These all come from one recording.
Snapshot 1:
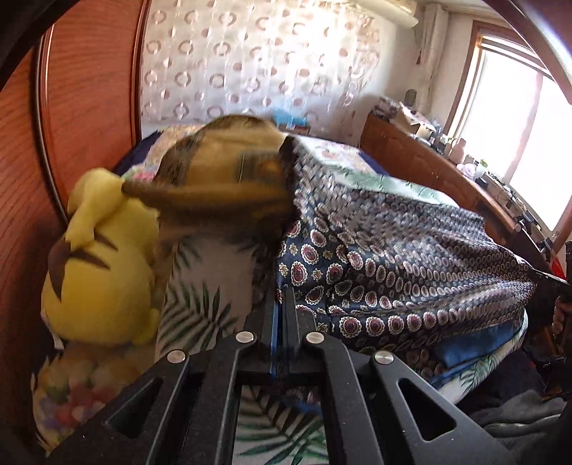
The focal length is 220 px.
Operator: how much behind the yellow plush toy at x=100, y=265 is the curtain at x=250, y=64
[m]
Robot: That's about 1.15m.
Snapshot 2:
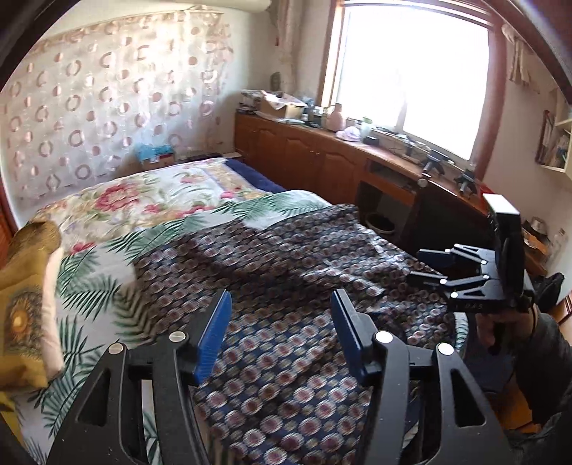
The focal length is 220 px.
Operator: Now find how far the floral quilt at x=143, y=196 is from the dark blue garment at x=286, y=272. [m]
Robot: About 0.97m, straight-line.
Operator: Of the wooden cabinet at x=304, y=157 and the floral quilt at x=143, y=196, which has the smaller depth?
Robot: The floral quilt is nearer the lens.
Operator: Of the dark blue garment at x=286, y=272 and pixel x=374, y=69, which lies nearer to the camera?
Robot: The dark blue garment at x=286, y=272 is in front.
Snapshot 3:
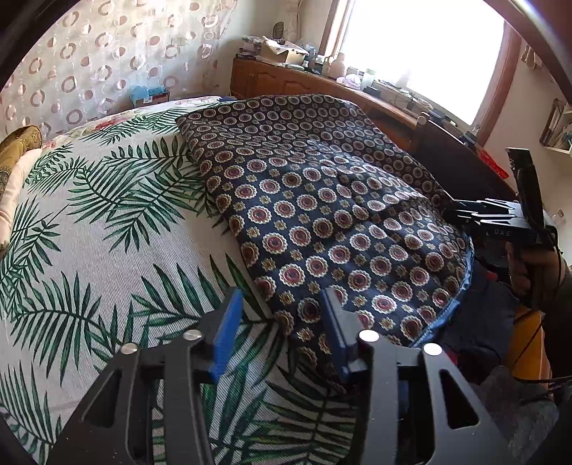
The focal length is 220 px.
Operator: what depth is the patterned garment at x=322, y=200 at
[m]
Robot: Roughly 0.16m from the viewpoint.
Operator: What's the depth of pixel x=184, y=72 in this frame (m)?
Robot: About 1.36m.
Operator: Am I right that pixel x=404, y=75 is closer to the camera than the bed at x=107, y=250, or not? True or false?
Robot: false
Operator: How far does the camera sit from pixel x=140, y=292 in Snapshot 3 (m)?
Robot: Looks like 0.11m.
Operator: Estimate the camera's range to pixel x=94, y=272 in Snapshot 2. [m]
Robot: 0.23m.
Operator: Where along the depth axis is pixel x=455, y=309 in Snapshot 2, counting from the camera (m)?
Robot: About 0.17m.
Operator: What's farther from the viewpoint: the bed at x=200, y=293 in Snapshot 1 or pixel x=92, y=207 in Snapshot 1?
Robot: Pixel x=92, y=207 in Snapshot 1, it's more distant.
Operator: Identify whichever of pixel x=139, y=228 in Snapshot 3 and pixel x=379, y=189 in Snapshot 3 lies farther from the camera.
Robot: Pixel x=379, y=189 in Snapshot 3 is farther.
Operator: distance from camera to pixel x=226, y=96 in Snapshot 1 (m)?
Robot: Approximately 1.58m.
